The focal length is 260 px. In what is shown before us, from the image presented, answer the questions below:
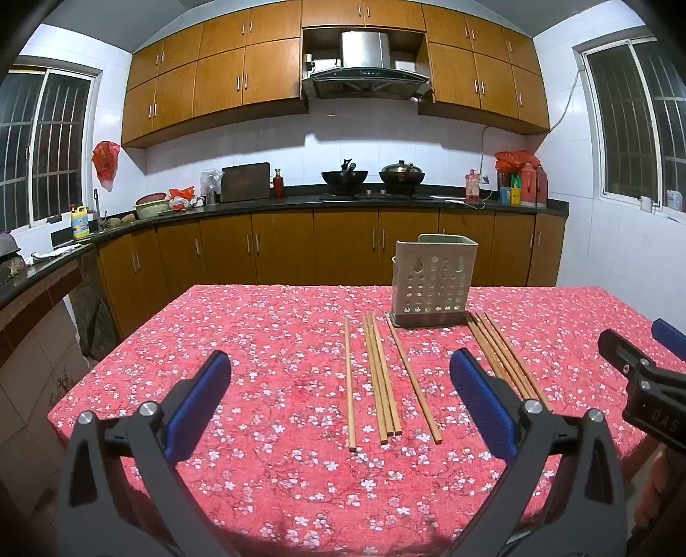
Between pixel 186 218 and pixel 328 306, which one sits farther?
pixel 186 218

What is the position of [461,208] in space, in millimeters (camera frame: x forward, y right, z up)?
(1455, 732, 432)

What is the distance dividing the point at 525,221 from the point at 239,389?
74.70 inches

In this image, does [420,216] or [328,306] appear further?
[420,216]

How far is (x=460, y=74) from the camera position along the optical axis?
130.6 cm

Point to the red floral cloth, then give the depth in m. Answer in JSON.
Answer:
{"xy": [266, 342], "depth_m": 0.377}

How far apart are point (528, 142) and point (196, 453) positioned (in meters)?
2.809

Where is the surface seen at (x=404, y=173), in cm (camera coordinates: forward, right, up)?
(157.7, 40.5, 68.4)

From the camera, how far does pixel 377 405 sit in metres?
0.259

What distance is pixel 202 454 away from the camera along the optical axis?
0.183 meters

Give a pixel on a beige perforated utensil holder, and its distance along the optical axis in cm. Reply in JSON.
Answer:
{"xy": [433, 282], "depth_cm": 39.3}

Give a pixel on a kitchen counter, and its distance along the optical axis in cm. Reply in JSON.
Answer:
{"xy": [300, 203], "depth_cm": 146.1}

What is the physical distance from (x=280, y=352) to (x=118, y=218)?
2.207 meters

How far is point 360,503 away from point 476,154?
2368mm

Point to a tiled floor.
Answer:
(30,385)

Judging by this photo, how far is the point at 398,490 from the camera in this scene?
6.35 inches

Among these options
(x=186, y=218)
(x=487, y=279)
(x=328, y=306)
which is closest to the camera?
(x=328, y=306)

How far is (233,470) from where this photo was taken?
0.570ft

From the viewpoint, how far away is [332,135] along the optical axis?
5.950 ft

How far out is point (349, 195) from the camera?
1.630m

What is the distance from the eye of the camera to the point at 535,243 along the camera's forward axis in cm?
151.2
